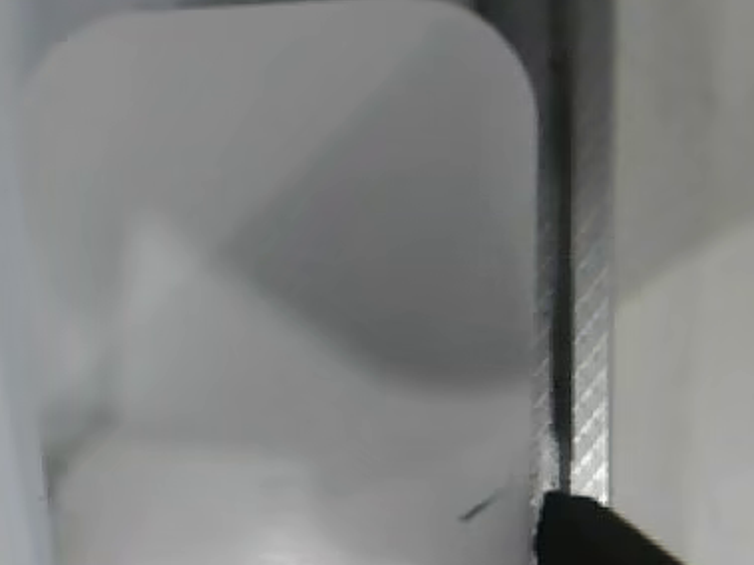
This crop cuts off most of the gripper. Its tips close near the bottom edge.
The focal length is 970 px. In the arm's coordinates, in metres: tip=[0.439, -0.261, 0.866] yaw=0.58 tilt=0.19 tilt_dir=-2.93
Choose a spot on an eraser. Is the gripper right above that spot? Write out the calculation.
Eraser: pixel (279, 412)
Where the gripper would land: (254, 558)
Gap right in the picture: about 0.003 m
Gap up in the picture: about 0.019 m
Picture right, in the arm's axes = (cos(yaw), sin(yaw)) = (cos(0.58), sin(0.58)) = (0.836, 0.548)
Picture up, in the arm's axes = (-sin(yaw), cos(yaw)) = (-0.548, 0.836)
Move = gap right * picture right + gap up * picture up = 0.003 * (0.836, 0.548) + 0.019 * (-0.548, 0.836) = (-0.008, 0.018) m
Goal = tip + move = (0.439, -0.261) + (-0.008, 0.018) = (0.431, -0.243) m
Distance to move = sqrt((-0.008)^2 + 0.018^2) = 0.01970 m
Lined up (within 0.02 m)? 0.01970 < 0.02, so yes
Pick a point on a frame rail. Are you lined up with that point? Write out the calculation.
Frame rail: pixel (569, 211)
Where the gripper would land: (254, 558)
Gap right in the picture: about 0.039 m
Gap up in the picture: about 0.036 m
Picture right, in the arm's axes = (cos(yaw), sin(yaw)) = (cos(0.58), sin(0.58)) = (0.836, 0.548)
Picture up, in the arm's axes = (-sin(yaw), cos(yaw)) = (-0.548, 0.836)
Move = gap right * picture right + gap up * picture up = 0.039 * (0.836, 0.548) + 0.036 * (-0.548, 0.836) = (0.013, 0.051) m
Goal = tip + move = (0.439, -0.261) + (0.013, 0.051) = (0.452, -0.210) m
Distance to move = sqrt(0.013^2 + 0.051^2) = 0.053 m
Lined up (within 0.02 m)? 0.053 >= 0.02, so no
